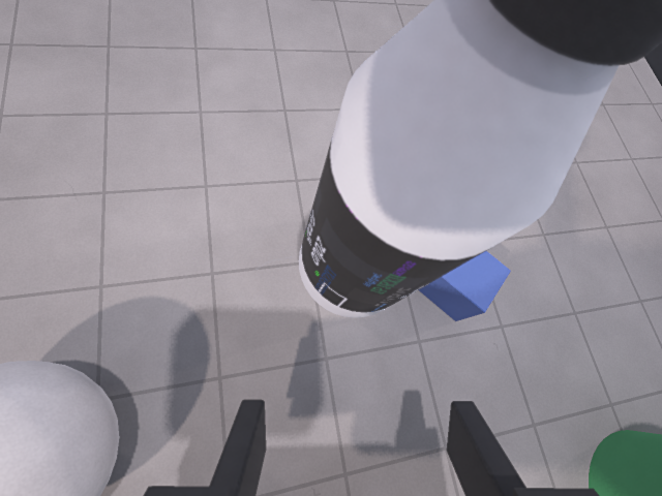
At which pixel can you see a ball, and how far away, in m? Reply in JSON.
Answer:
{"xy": [54, 431], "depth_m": 0.093}

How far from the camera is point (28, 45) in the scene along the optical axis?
184mm

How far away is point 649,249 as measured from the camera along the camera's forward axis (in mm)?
211

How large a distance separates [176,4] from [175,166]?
11.3cm

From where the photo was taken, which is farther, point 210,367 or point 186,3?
point 186,3

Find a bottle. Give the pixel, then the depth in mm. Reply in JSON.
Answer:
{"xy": [459, 138], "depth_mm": 59}

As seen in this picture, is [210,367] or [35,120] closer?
[210,367]

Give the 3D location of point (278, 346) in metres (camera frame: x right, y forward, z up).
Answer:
(-0.023, 0.155, -0.043)

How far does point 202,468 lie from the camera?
13.4 cm

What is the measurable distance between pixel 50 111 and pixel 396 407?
218mm

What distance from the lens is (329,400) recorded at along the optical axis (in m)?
0.15

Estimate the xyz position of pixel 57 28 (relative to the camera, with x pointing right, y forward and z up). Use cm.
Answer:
(-14.8, 19.1, 11.9)

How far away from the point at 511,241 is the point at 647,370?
9.4 centimetres

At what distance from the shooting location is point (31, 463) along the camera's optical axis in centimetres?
8.7

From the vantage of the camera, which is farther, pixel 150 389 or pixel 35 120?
pixel 35 120

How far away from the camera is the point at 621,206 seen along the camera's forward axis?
22.0 cm

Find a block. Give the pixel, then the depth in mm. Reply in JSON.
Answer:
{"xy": [468, 287], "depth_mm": 152}

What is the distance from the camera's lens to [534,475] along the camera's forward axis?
15.5cm

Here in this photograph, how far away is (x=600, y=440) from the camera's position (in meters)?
0.17

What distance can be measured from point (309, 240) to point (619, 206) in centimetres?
20.9
